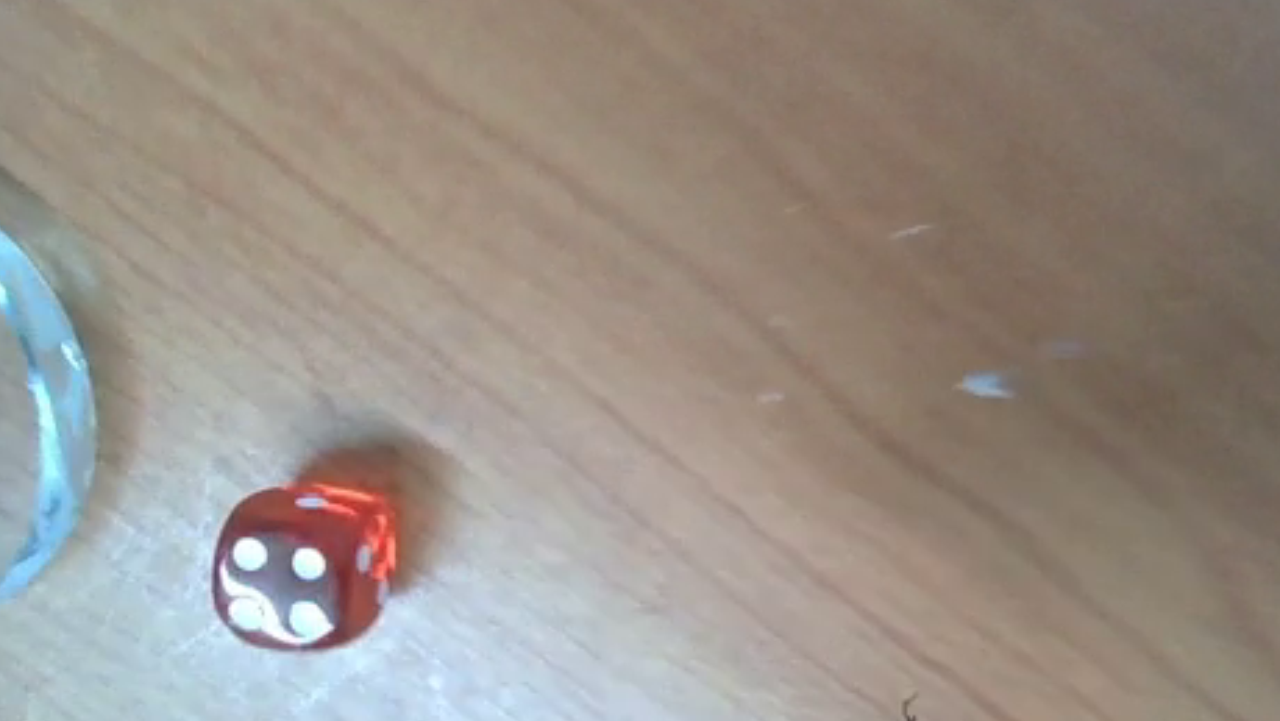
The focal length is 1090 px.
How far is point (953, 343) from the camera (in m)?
0.130
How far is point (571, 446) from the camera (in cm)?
13.4
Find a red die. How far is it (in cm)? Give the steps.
Position in the image: (304, 555)
Endpoints: (215, 566), (393, 566)
Span in the image = 393 − 215 = 178 px
True span ≈ 1.9 cm
Depth = focal length × true span / span in the image = 1090 × 1.9 / 178 = 11.6 cm
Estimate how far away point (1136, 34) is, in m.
0.123
